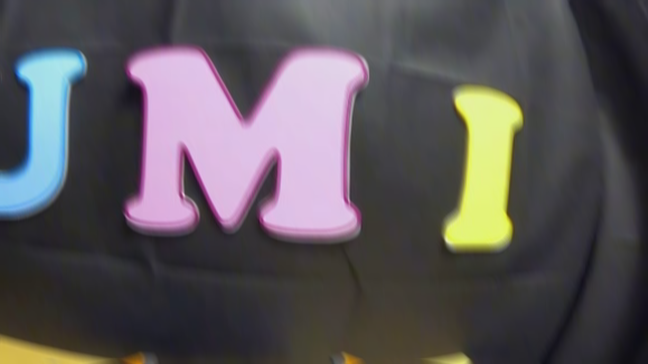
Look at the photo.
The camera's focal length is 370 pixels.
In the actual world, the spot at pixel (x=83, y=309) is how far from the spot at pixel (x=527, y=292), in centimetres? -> It comes to 91.8 cm.
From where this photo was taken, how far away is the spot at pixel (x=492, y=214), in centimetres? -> 63.8 cm.
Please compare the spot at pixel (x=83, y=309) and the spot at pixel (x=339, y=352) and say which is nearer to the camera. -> Closer: the spot at pixel (x=83, y=309)
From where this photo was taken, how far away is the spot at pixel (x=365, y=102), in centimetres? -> Its depth is about 56.5 cm.
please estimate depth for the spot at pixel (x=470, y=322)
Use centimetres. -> The camera is 66.6 cm from the spot at pixel (x=470, y=322).
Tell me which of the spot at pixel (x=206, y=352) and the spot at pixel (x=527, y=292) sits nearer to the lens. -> The spot at pixel (x=206, y=352) is the nearer one.
